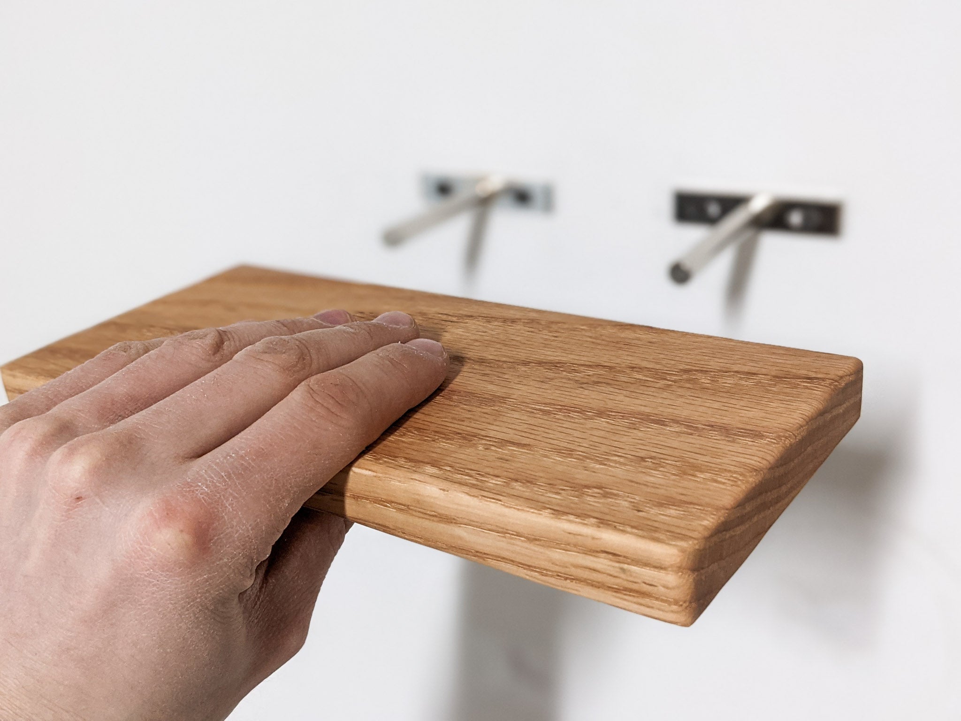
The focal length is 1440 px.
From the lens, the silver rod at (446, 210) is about 70.4cm away.
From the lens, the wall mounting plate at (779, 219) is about 64.3cm away.
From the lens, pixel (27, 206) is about 94.6cm away.
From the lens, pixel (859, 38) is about 60.0cm away.
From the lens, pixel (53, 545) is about 51.0cm away.
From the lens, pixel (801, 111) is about 62.1cm away.
